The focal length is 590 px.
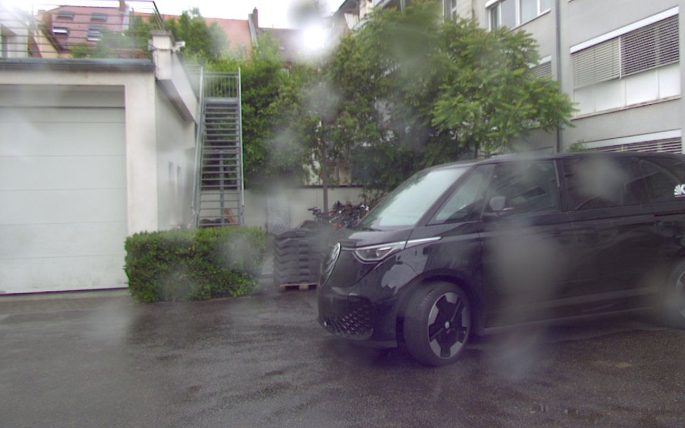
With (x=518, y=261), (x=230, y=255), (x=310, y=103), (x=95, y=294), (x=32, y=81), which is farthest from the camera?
(x=310, y=103)

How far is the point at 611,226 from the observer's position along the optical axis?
5679 mm

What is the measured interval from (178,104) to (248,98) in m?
8.64

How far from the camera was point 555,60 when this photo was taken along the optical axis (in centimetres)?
1918

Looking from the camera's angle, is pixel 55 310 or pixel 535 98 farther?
pixel 535 98

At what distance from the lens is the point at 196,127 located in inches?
689

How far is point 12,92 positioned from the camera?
10.7 m

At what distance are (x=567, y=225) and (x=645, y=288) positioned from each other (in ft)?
3.82

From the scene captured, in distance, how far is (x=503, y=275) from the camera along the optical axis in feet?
17.9

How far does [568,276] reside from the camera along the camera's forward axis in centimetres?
548

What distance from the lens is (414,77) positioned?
700 inches

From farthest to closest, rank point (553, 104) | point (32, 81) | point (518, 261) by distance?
point (553, 104)
point (32, 81)
point (518, 261)

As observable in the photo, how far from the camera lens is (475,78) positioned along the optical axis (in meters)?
16.7

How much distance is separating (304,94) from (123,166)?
6.68 meters

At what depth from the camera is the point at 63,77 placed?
10.3m

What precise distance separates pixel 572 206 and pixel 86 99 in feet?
29.5

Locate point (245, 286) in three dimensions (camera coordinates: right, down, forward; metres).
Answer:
(-1.48, 1.07, 9.13)

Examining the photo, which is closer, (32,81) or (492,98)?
(32,81)

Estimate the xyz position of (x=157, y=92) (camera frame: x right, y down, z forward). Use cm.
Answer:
(-342, -220, 1096)

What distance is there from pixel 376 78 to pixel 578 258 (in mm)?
13388

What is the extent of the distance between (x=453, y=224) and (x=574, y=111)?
11979mm

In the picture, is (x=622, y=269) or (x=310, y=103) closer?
(x=622, y=269)

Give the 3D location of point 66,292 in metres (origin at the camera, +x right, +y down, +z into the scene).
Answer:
(-5.09, 1.39, 11.12)
